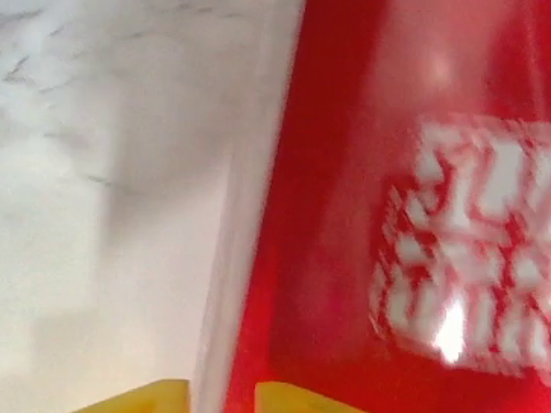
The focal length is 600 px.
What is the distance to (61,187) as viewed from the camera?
0.332 ft

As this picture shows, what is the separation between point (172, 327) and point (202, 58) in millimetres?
53

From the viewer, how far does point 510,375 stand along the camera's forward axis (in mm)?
95

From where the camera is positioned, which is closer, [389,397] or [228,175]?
[389,397]

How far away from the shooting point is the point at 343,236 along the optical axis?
3.68 inches

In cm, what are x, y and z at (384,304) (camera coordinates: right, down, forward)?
(1.6, 1.5, 9.2)

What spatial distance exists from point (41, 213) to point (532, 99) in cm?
8.1

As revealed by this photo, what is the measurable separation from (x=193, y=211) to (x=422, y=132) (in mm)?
47

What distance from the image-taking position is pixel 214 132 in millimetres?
120

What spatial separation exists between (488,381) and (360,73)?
5.2 centimetres

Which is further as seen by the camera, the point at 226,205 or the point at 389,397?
the point at 226,205

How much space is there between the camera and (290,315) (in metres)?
0.10

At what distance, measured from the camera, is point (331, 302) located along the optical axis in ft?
0.31

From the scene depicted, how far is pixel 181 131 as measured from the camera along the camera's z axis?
115 mm

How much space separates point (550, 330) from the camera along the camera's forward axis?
9.4 centimetres

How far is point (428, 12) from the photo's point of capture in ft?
0.33

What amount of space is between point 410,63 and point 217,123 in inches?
1.58

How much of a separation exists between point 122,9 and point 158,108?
19 millimetres

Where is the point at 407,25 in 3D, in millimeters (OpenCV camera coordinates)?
(21, -29, 99)

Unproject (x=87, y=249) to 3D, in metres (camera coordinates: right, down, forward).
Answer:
(-0.034, 0.008, 0.103)
